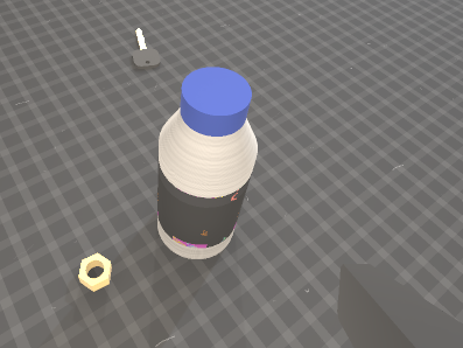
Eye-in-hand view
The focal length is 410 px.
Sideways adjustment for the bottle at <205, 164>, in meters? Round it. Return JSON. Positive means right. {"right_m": 0.02}
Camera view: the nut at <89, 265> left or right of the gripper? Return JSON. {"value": "left"}
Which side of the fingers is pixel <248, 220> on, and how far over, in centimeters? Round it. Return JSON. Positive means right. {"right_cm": 6}
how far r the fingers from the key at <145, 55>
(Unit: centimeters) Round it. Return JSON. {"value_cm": 28}
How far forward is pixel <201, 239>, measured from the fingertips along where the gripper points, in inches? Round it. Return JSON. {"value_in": 4}
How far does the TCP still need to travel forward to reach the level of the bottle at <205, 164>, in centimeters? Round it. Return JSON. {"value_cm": 8}
